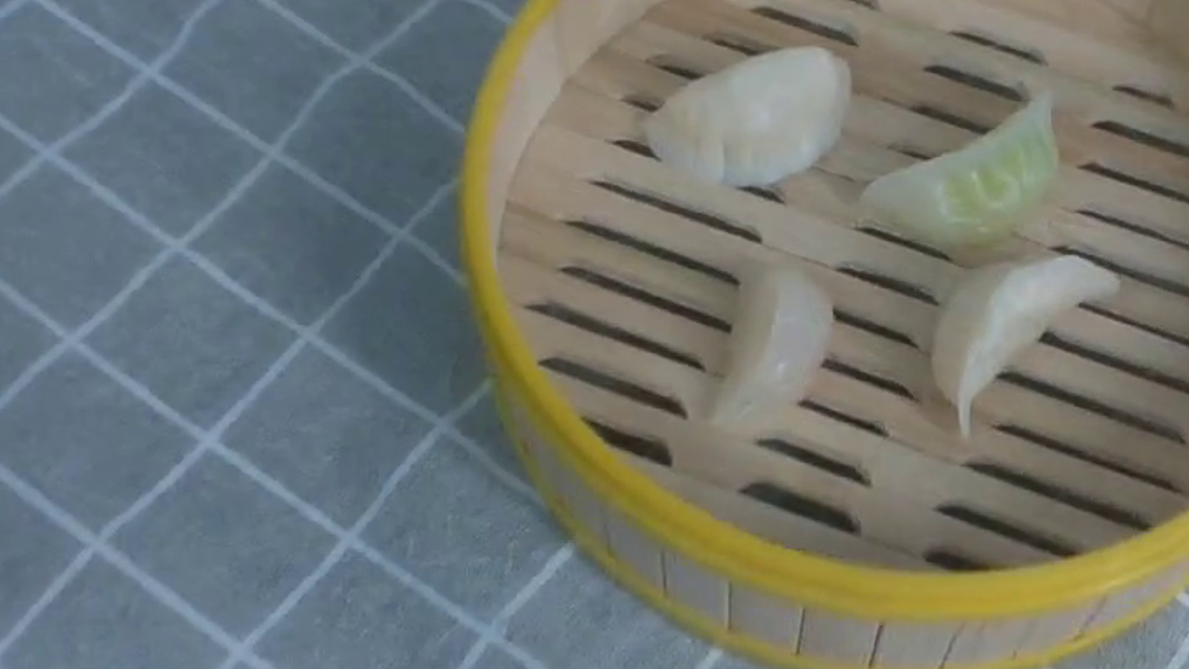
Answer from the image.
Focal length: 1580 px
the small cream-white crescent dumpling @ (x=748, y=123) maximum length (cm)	5.3
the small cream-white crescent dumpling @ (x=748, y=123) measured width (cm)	3.2
